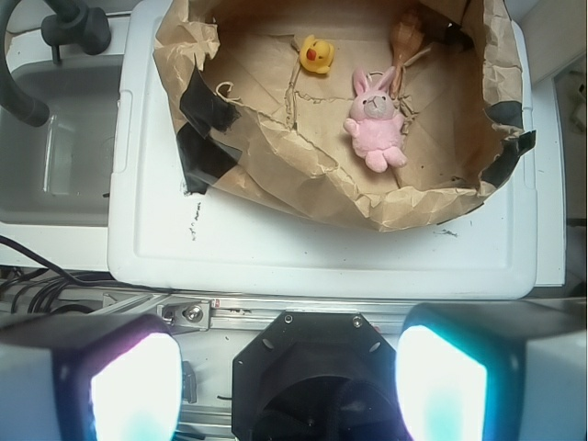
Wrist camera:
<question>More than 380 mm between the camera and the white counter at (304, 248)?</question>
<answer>No.</answer>
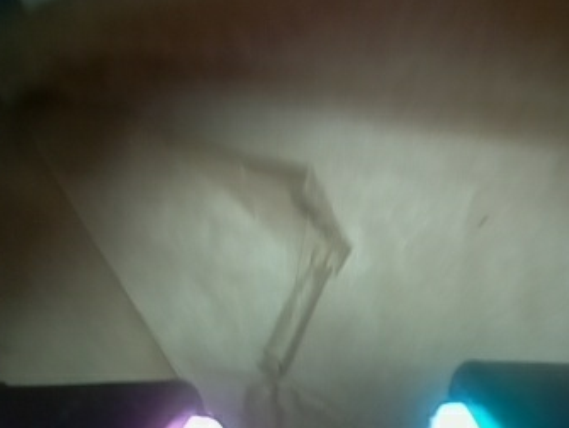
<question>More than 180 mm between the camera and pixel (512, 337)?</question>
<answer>No.</answer>
